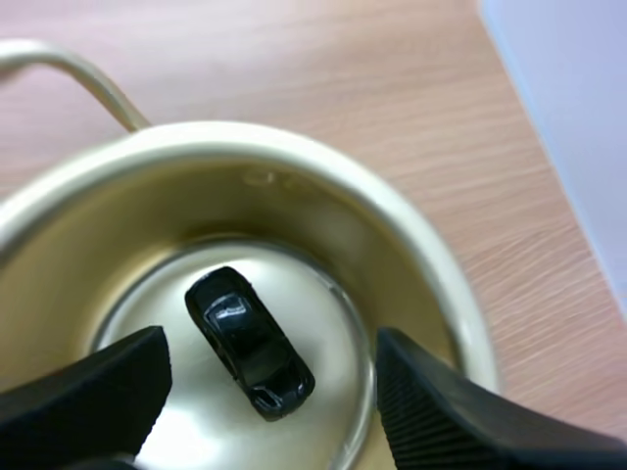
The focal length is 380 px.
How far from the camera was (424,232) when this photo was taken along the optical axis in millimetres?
124

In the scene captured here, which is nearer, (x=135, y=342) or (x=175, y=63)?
(x=135, y=342)

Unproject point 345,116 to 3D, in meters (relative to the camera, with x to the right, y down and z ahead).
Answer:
(0.016, -0.068, 0.210)

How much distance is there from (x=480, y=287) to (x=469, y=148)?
0.079 m

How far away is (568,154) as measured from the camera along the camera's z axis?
0.682 ft

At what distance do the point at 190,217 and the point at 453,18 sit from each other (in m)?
0.207

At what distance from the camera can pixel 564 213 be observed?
21.2 centimetres

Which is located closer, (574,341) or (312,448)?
(312,448)

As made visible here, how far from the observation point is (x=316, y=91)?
212mm

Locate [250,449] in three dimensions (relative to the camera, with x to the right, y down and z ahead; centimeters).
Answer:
(-2.8, 9.0, 16.0)

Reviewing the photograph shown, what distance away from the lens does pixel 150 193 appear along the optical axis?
0.134 m

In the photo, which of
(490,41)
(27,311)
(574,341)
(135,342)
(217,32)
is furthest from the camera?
(490,41)

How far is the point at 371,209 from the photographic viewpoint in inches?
5.00

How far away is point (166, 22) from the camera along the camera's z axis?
0.693ft

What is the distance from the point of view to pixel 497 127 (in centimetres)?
22.1

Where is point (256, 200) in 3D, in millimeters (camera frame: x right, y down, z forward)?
(-24, -16, 154)

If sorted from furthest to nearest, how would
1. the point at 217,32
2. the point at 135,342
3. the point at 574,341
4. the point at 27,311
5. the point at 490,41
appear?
the point at 490,41 > the point at 217,32 > the point at 574,341 > the point at 27,311 > the point at 135,342

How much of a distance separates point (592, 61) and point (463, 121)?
63mm

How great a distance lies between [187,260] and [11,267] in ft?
0.232

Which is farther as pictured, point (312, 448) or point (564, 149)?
point (564, 149)

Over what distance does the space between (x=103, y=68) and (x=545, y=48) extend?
23.8 cm

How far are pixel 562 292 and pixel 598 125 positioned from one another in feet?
0.284

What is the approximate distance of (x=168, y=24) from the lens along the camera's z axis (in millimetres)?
211
